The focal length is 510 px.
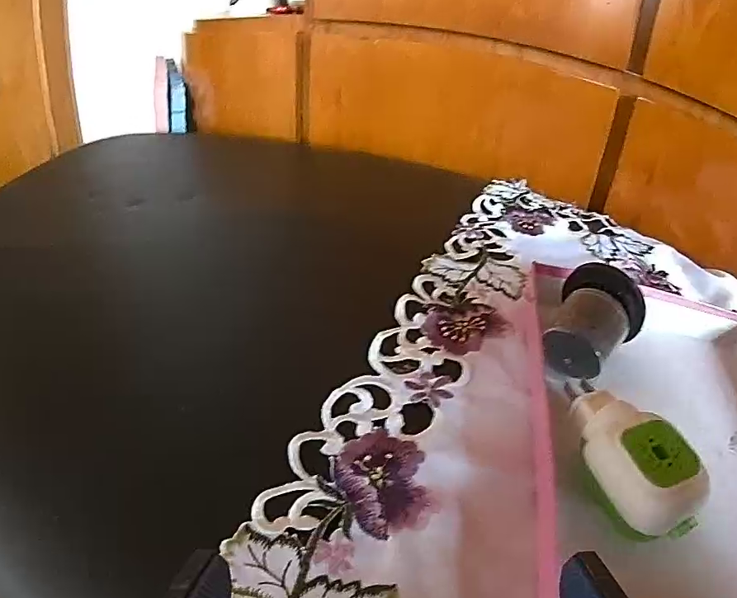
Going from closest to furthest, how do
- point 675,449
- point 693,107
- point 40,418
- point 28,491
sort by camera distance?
point 675,449 < point 28,491 < point 40,418 < point 693,107

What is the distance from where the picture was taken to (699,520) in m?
0.200

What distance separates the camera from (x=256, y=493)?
8.51 inches

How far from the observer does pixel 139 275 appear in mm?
379

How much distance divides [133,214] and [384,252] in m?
0.265

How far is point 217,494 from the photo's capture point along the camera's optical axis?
0.706 feet

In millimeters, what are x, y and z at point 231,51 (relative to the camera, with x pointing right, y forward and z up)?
(-199, 668, 374)

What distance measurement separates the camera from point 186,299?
1.141 feet

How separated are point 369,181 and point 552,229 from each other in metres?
0.194

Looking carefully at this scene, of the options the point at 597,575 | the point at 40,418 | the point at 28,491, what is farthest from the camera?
the point at 40,418

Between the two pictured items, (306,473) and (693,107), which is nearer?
(306,473)

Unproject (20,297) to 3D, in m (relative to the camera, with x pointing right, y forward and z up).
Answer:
(-0.296, 0.362, 0.020)

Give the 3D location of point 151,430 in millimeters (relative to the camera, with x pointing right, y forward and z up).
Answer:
(-117, 248, -65)

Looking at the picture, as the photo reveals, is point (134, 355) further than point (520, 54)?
No

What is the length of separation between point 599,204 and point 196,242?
1.398 ft

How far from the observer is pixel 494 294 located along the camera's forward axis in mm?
355

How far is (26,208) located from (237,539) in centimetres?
53.8

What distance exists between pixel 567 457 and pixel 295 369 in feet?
0.517

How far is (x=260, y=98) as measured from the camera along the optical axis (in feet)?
2.213

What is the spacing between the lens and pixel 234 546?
0.192 metres

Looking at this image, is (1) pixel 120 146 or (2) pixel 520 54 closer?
(2) pixel 520 54

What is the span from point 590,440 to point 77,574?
24.4 centimetres

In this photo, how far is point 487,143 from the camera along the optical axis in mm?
564
